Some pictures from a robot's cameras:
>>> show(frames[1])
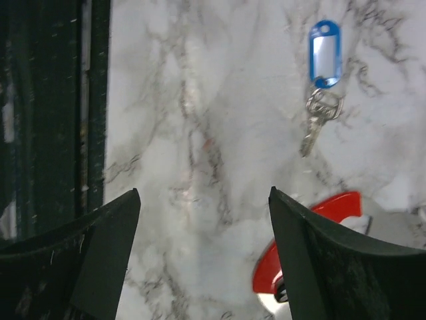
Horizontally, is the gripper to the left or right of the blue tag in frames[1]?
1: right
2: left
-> 2
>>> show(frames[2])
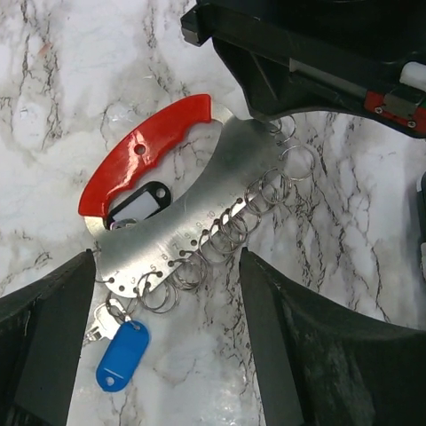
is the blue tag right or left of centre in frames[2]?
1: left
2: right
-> 1
